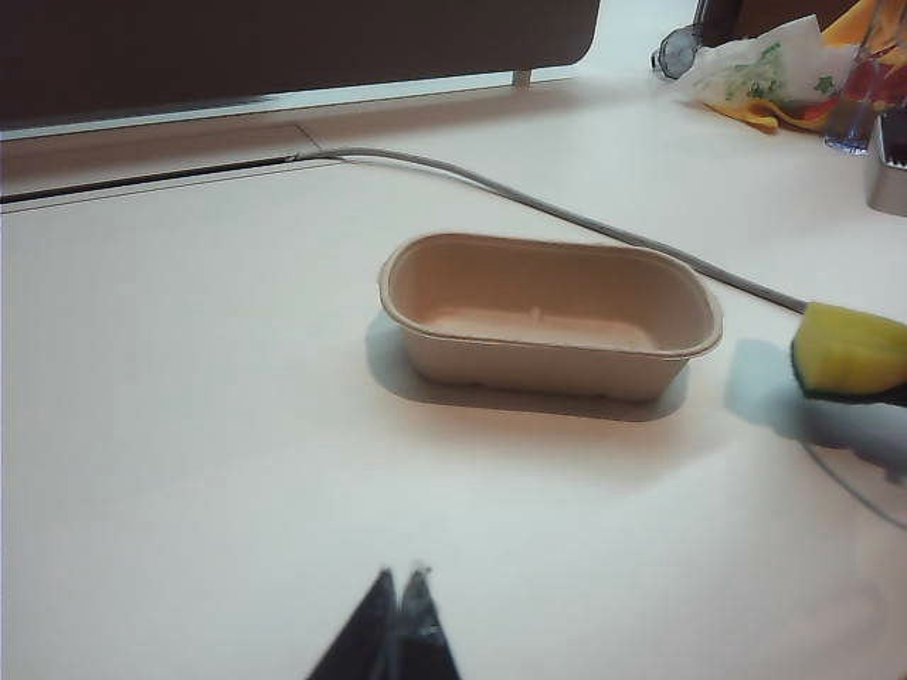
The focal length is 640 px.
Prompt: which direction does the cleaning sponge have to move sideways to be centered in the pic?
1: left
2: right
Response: 1

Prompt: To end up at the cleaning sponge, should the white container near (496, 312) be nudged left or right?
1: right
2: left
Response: 1

